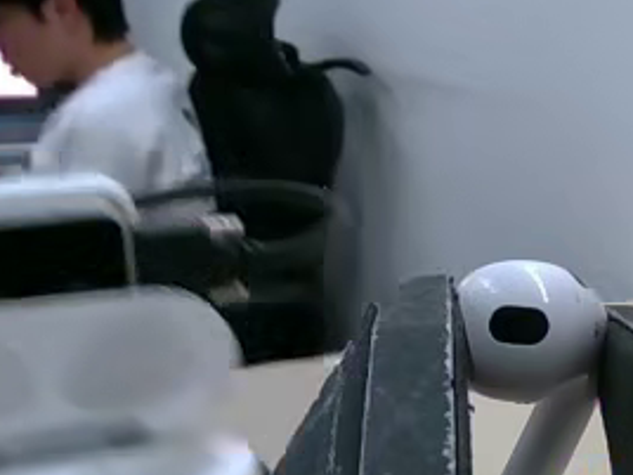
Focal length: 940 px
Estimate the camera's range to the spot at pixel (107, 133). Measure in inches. 48.4 inches
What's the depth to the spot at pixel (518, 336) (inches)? 3.8 inches
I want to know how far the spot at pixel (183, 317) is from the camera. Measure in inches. 6.2 inches
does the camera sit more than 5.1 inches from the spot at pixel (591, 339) no
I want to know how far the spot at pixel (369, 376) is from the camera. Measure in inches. 2.9 inches
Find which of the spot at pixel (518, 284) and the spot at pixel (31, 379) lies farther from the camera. the spot at pixel (31, 379)
